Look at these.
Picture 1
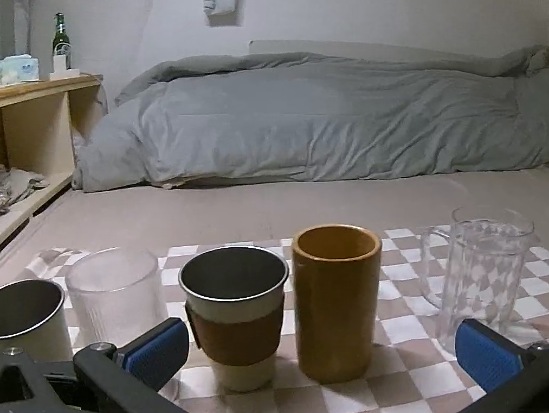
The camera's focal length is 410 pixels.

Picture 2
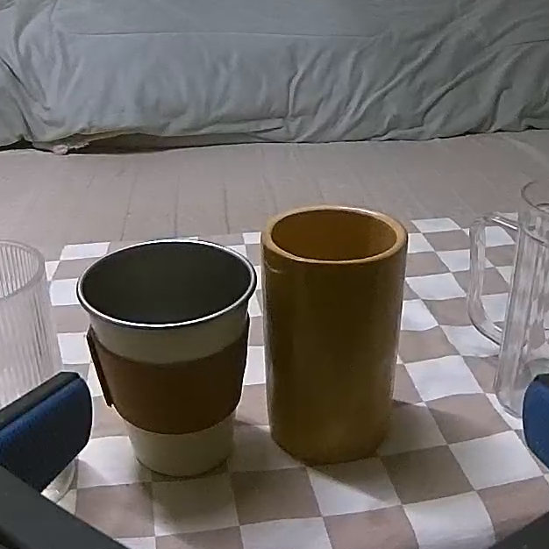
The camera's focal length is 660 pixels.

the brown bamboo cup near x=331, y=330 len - 0.136 meters.
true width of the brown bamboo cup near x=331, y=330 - 0.065 meters.
